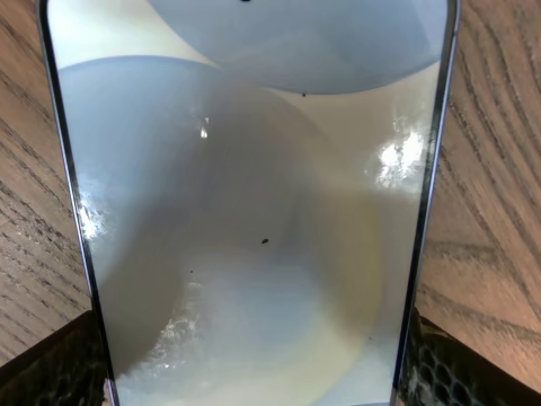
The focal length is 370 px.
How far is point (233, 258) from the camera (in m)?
0.084
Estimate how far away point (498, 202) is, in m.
0.089
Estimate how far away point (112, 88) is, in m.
0.074
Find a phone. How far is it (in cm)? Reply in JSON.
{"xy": [249, 108], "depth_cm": 7.4}
